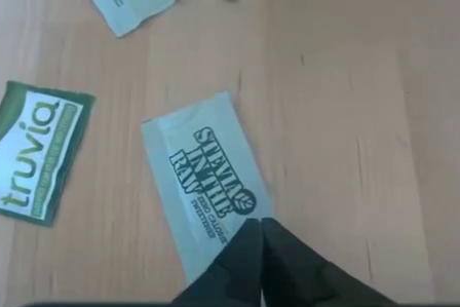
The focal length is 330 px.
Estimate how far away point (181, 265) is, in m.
0.094
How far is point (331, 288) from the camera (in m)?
0.063
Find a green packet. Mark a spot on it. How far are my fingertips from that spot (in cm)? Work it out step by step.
Where the fingertips would meet: pixel (263, 241), depth ≈ 10.9 cm
Green packet: pixel (17, 169), depth ≈ 10.5 cm
Forward = object depth − fingertip depth = 10.5 − 10.9 = -0.4 cm
Right of the fingertips ≈ -7.9 cm
Down from the fingertips ≈ -2.3 cm
Straight-line distance = √(forward² + right² + down²) = √((-0.4)² + (-7.9)² + (-2.3)²) = 8.2 cm
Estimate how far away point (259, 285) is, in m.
0.066
